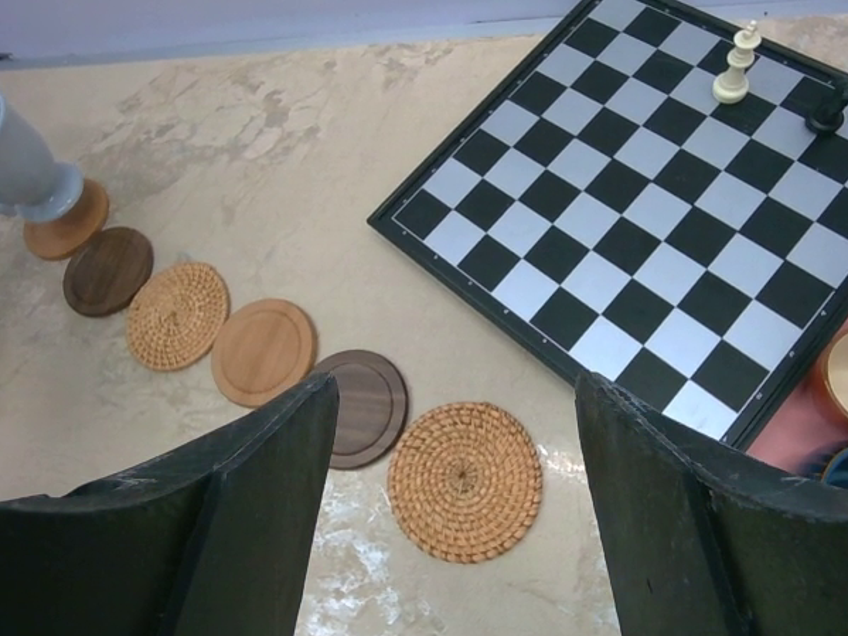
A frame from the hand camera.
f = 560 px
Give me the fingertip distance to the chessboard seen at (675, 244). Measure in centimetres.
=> roughly 29.6 centimetres
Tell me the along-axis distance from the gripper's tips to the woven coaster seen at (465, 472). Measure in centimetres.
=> roughly 8.1 centimetres
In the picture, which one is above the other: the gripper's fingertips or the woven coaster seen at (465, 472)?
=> the gripper's fingertips
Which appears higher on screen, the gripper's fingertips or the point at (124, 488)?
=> the gripper's fingertips
